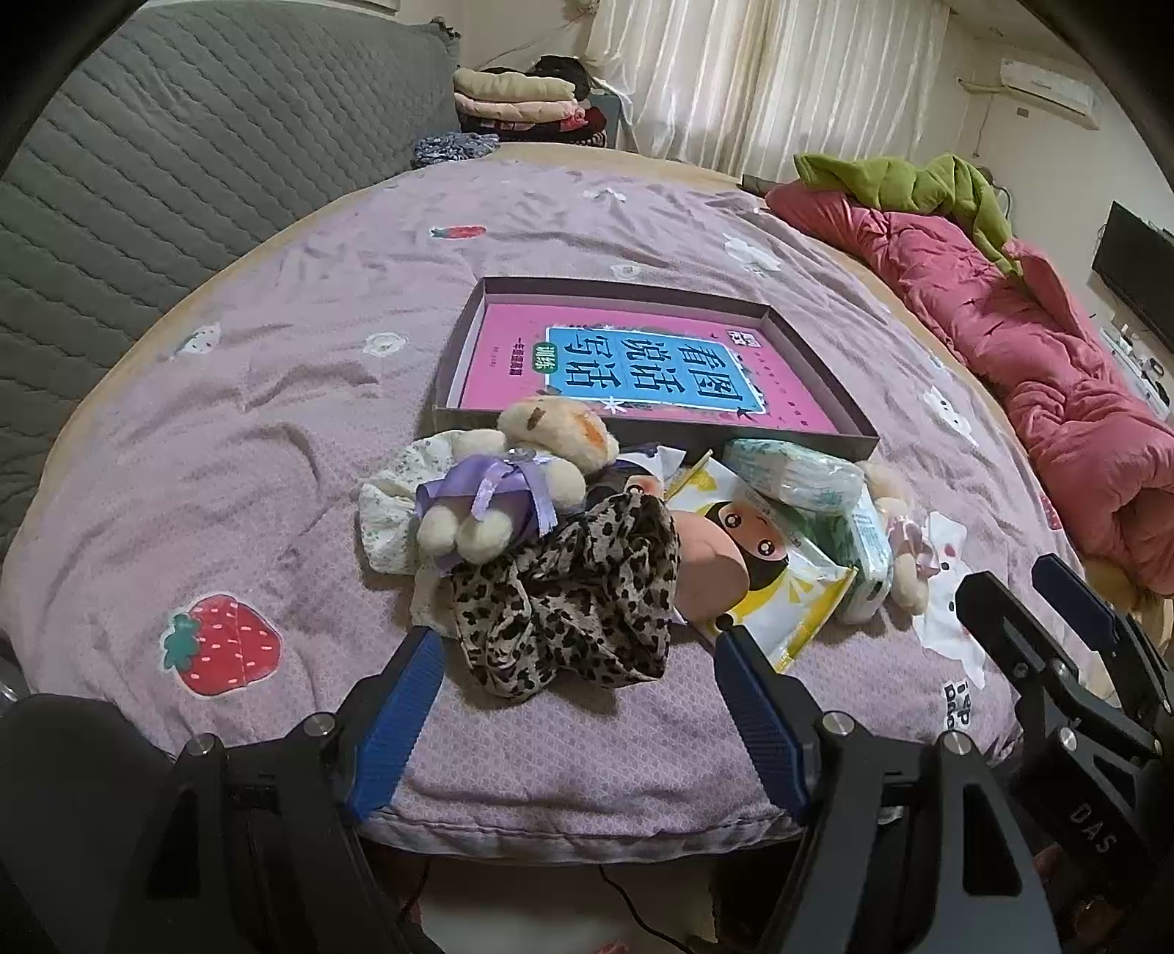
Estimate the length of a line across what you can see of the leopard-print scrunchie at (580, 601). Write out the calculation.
True span ~ 8.8 cm
Edges: (455, 620), (676, 578)
Span in pixels = sqrt((676 - 455)**2 + (620 - 578)**2) = 225 px
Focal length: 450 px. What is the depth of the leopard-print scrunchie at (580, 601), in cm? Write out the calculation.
Distance = focal length * true span / span in pixels = 450 * 8.8 / 225 = 17.6 cm
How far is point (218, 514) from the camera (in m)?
0.204
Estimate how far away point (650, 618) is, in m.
0.159
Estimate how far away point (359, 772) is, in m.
0.061
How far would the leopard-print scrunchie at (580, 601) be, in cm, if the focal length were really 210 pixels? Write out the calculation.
Distance = focal length * true span / span in pixels = 210 * 8.8 / 225 = 8.2 cm
